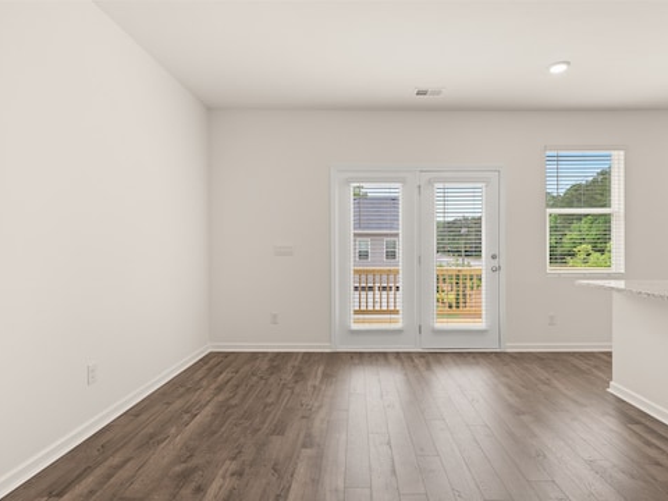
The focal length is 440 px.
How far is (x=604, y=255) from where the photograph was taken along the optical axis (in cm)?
485

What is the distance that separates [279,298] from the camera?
5.02 metres

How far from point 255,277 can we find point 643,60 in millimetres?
4231

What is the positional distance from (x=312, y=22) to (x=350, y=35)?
12.0 inches

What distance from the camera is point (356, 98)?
14.9 ft

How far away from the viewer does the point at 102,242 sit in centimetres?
302

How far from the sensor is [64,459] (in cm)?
254

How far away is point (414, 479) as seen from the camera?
221 centimetres

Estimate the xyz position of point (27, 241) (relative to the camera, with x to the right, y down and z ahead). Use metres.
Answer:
(-1.57, -0.05, 2.35)

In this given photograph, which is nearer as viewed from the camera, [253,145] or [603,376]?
[603,376]

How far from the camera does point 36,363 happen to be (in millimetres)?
2421

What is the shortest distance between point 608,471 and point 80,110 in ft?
11.9

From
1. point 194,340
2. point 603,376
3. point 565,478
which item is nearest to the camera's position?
point 565,478

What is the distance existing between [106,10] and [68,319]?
2.00 metres

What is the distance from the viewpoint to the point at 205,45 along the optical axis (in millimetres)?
3443

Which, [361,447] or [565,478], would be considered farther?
[361,447]

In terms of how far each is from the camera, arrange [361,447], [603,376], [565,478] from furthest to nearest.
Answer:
[603,376] > [361,447] > [565,478]

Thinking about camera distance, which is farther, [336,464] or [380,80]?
[380,80]

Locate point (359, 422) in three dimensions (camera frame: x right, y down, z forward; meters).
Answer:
(0.18, 1.16, 2.95)

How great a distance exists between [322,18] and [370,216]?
233 cm

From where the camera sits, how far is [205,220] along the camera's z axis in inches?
194

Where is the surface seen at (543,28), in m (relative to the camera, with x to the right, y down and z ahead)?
(1.50, -1.58, 3.05)

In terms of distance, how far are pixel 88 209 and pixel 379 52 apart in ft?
7.85
